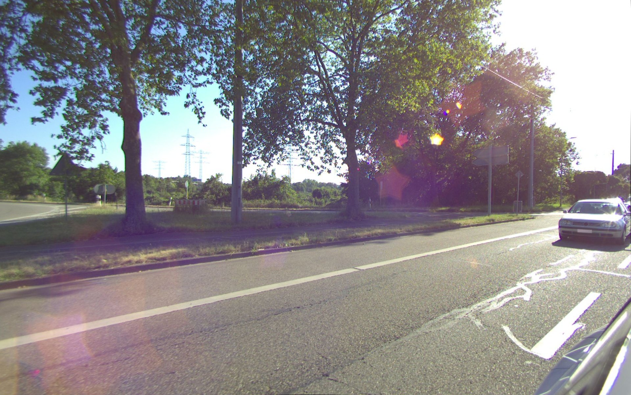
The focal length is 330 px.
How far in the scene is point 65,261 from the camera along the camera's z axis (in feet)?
20.2

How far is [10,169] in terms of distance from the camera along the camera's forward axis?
4569 cm

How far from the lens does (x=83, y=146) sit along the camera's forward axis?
12.4 meters

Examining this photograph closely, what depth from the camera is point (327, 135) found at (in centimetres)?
2200

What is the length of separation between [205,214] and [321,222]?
8.43 metres

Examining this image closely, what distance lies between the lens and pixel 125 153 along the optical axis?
10797 mm

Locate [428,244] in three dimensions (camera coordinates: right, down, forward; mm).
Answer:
(3490, 1464, 9739)

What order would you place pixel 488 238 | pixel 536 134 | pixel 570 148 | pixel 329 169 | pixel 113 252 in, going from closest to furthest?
pixel 113 252, pixel 488 238, pixel 329 169, pixel 536 134, pixel 570 148

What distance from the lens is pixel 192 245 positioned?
8122mm

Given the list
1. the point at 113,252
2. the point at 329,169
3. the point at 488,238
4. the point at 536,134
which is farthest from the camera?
the point at 536,134

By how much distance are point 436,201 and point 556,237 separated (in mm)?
26683

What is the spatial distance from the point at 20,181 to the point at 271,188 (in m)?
37.7

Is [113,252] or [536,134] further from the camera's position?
[536,134]

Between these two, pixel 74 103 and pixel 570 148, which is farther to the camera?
pixel 570 148

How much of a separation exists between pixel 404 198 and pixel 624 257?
3030cm

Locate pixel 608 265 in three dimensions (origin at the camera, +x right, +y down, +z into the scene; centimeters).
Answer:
(645, 148, 707)

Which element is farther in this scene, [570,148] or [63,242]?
[570,148]

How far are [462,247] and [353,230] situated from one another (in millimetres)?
3573

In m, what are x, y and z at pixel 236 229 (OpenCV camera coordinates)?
(-2.94, 1.36, 12.78)

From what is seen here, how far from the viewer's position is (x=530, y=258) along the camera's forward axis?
25.3 feet

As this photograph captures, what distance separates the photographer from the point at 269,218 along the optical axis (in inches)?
668

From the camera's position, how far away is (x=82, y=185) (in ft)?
166

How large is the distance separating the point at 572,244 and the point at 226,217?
50.5ft
